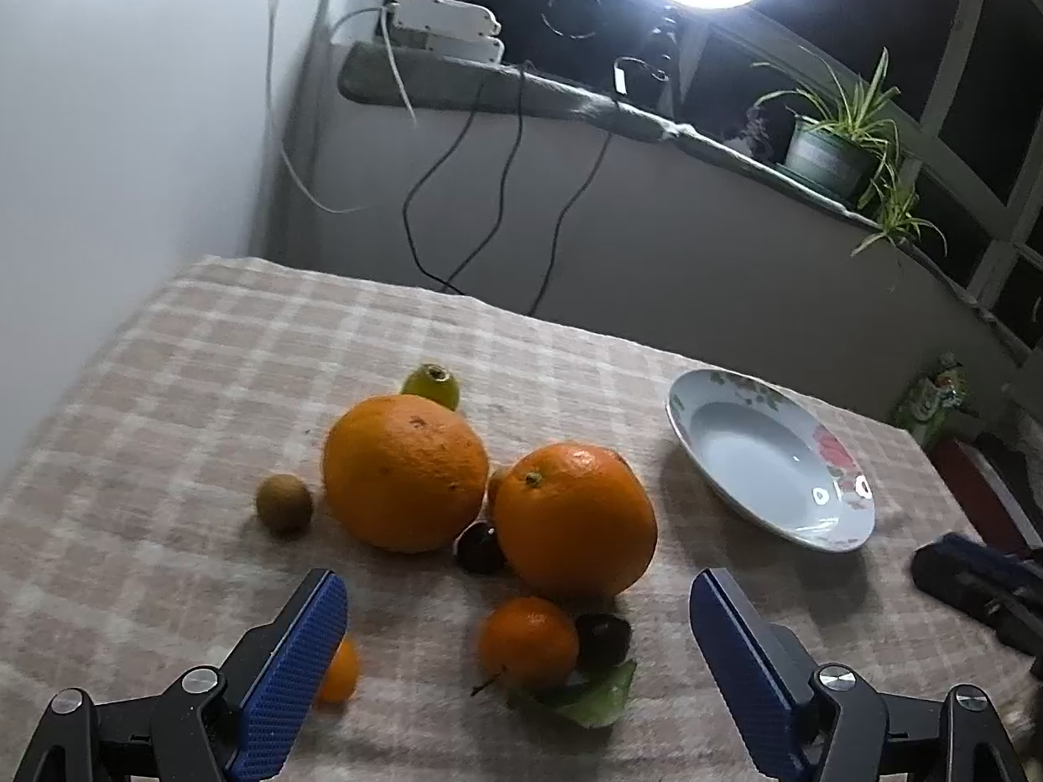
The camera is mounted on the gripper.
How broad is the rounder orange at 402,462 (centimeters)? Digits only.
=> 7.0
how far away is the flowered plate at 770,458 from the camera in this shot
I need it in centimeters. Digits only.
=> 36.3
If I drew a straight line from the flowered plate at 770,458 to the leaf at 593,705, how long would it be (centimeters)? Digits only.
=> 26.3
